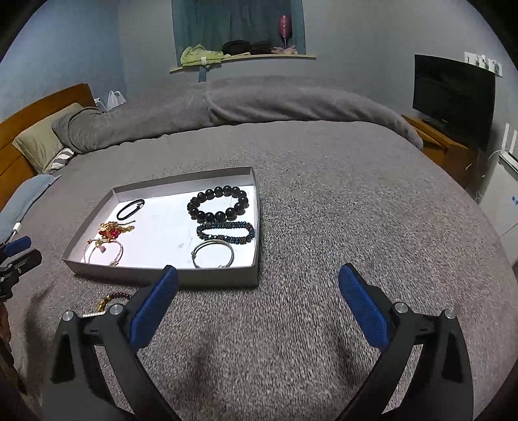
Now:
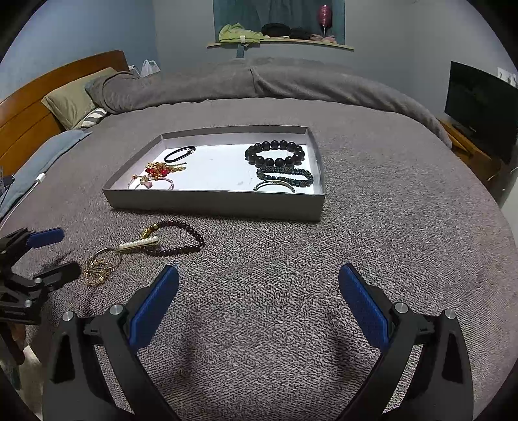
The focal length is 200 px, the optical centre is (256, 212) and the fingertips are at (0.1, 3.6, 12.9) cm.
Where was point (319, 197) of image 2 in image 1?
[250, 269]
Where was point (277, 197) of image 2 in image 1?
[209, 272]
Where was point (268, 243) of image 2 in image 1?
[203, 316]
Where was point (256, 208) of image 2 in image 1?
[192, 282]
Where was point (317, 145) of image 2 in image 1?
[260, 189]
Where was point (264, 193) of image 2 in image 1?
[195, 270]
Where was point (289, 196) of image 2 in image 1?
[220, 271]
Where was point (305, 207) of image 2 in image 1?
[237, 278]
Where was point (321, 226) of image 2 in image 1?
[258, 294]
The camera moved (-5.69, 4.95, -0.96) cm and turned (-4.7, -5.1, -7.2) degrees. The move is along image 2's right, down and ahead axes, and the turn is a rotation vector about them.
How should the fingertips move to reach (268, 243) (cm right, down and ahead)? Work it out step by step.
In image 1: (203, 316)
Lens distortion: too large to triangulate
Depth ≈ 18.7 cm
Right of the camera = (x − centre x) × depth ÷ focal length = (268 − 256) × 18.7 ÷ 200 = 1.1 cm
Down from the camera = (y − centre y) × depth ÷ focal length = (243 − 212) × 18.7 ÷ 200 = 2.9 cm
From the fingertips = (right, down, depth) − fingertips = (1.1, 2.9, 18.7) − (0.1, 3.6, 12.9) = (1.0, -0.7, 5.8) cm
Between the fingers? no
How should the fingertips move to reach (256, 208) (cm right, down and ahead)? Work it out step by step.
In image 1: (192, 282)
Lens distortion: too large to triangulate
Depth ≈ 20.4 cm
Right of the camera = (x − centre x) × depth ÷ focal length = (256 − 256) × 20.4 ÷ 200 = 0.0 cm
Down from the camera = (y − centre y) × depth ÷ focal length = (208 − 212) × 20.4 ÷ 200 = -0.4 cm
From the fingertips = (right, down, depth) − fingertips = (0.0, -0.4, 20.4) − (0.1, 3.6, 12.9) = (-0.1, -4.0, 7.5) cm
Between the fingers? no
